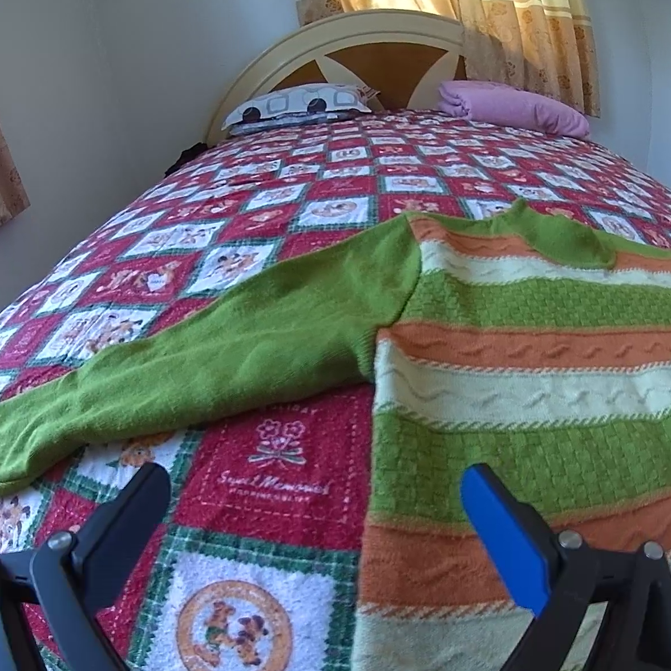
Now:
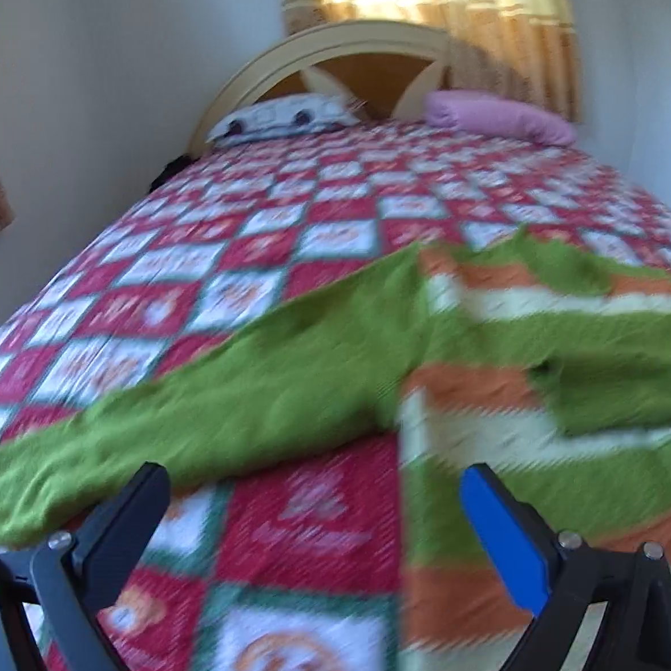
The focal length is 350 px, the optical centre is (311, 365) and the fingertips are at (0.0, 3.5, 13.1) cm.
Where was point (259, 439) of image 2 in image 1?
[227, 387]
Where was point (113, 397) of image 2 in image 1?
[103, 355]
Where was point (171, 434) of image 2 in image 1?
[148, 385]
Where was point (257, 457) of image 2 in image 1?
[225, 404]
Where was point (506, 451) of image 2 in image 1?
[485, 409]
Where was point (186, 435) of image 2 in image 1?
[161, 386]
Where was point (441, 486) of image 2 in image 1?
[403, 439]
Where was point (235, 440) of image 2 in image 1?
[205, 388]
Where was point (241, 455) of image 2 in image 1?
[209, 401]
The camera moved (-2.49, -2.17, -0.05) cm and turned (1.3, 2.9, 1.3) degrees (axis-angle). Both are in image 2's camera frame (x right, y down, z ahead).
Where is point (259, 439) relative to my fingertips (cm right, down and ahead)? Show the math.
Same point in image 1: (227, 387)
Lens distortion: small
Without the rotation = (227, 387) rotated by (-1.3, -2.9, -1.3) degrees = (208, 397)
Parallax in x = 208 - 259 = -51 px
Pixels from centre = 208 - 311 = -103 px
Depth = (focal length * move right - pixels from centre * move ahead) / parallax = (350 * (-2.49) - (-103) * (-0.05)) / (-51) = (-871.5 - 5.15) / (-51) = -876.65 / (-51) = 17.2 cm
Right of the camera = (x - centre x) * depth / focal length = (259 - 311) * 17.2 / 350 = -2.6 cm
Down from the camera = (y - centre y) * depth / focal length = (439 - 365) * 17.2 / 350 = 3.6 cm
From the fingertips = (right, down, depth) - fingertips = (-2.6, 3.6, 17.2) - (0.0, 3.5, 13.1) = (-2.6, 0.1, 4.1) cm
Between the fingers? no
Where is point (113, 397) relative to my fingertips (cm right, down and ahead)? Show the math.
Same point in image 1: (103, 355)
Lens distortion: too large to triangulate
Estimated depth ≈ 22.1 cm
Right of the camera ≈ -14.1 cm
Down from the camera ≈ 2.3 cm
From the fingertips = (right, down, depth) - fingertips = (-14.1, 2.3, 22.1) - (0.0, 3.5, 13.1) = (-14.1, -1.2, 9.0) cm
Between the fingers? no
